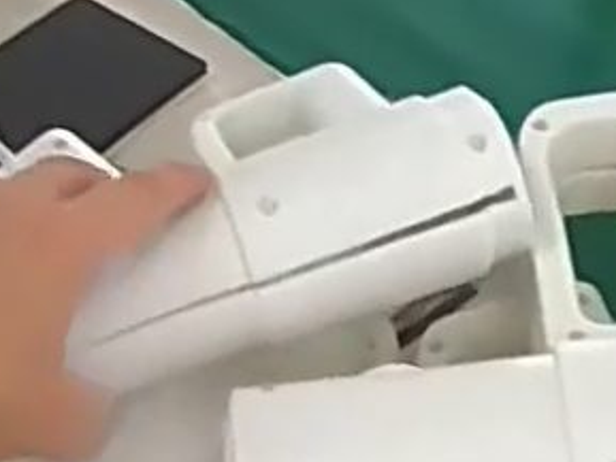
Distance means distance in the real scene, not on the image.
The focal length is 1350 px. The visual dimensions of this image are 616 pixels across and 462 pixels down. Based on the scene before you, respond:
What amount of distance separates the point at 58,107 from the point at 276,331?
0.814 ft

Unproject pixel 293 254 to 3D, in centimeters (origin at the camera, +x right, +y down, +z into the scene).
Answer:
(-0.5, 0.8, 45.7)

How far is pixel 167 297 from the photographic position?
45.5 cm

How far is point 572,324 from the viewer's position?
1.530 ft

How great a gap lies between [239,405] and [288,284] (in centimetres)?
4.5

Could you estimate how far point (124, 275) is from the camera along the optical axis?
17.59 inches

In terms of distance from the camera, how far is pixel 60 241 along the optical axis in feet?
1.40

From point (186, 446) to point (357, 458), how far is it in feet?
0.25

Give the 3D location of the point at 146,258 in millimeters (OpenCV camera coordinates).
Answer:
(-53, 9, 450)

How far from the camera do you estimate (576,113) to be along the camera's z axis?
52.5cm

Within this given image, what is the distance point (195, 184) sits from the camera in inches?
18.07

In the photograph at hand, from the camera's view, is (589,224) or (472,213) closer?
(472,213)

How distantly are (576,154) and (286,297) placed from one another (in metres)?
0.14

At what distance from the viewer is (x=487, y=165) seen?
1.540ft

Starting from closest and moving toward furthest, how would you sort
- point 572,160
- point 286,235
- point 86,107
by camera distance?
point 286,235
point 572,160
point 86,107

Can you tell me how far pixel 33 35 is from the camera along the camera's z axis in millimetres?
717

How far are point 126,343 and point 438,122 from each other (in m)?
0.13

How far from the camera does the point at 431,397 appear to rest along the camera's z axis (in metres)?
0.44

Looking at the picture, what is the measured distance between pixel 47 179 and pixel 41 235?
18 mm

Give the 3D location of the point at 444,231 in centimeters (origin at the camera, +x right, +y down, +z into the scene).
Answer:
(4.8, 0.0, 47.3)

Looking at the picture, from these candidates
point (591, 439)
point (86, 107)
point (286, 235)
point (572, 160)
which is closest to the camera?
point (591, 439)

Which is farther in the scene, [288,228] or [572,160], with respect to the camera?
[572,160]

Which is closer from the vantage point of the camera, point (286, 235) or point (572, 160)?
point (286, 235)
